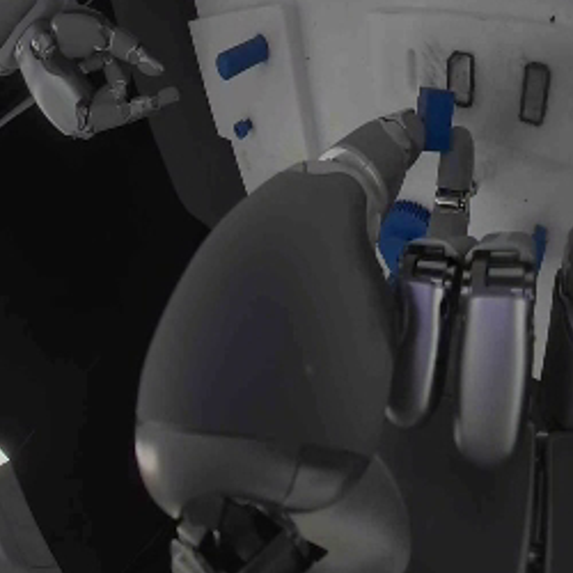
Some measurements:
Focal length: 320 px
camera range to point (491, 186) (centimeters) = 14
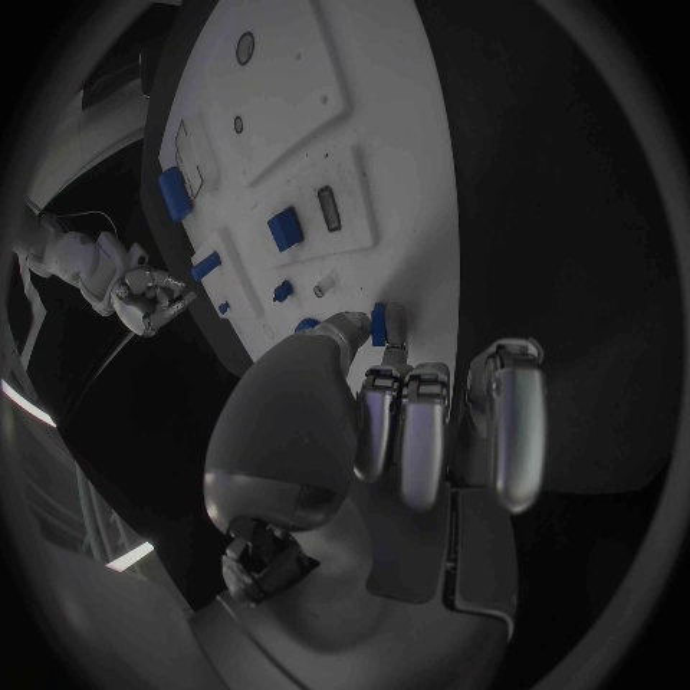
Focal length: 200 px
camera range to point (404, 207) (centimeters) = 10
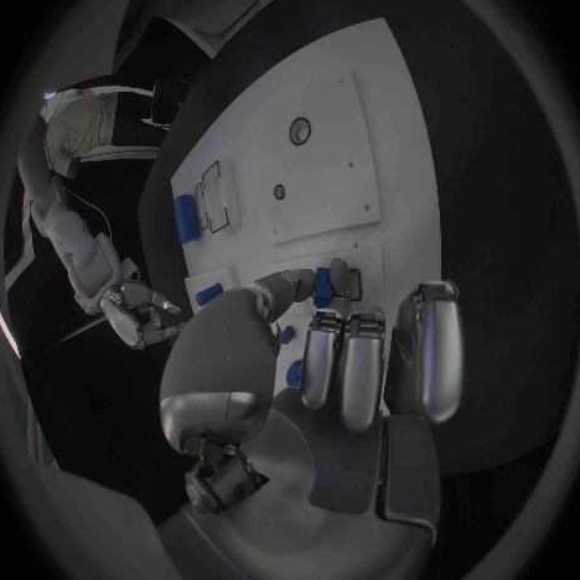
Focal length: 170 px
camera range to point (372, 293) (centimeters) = 13
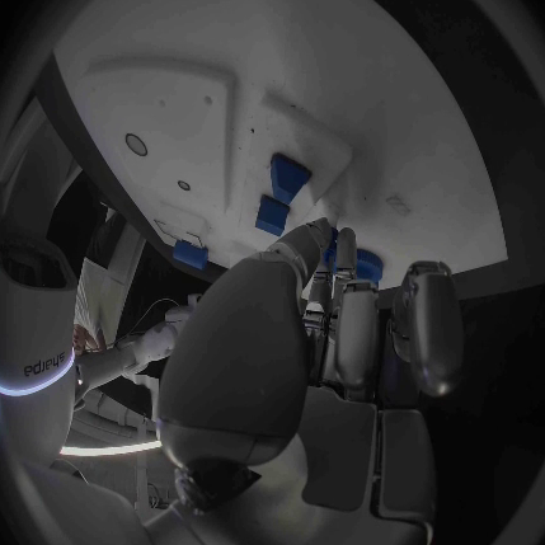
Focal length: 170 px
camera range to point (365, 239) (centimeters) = 14
